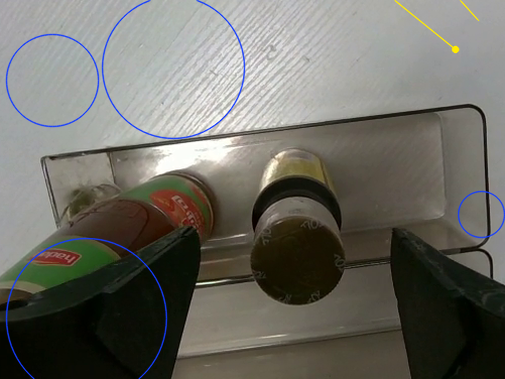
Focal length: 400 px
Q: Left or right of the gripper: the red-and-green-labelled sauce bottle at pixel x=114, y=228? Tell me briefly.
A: Left, as far as I can tell.
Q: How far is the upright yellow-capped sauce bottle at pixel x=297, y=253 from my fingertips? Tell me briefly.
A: The fingertips are 34 millimeters from the upright yellow-capped sauce bottle at pixel x=297, y=253.
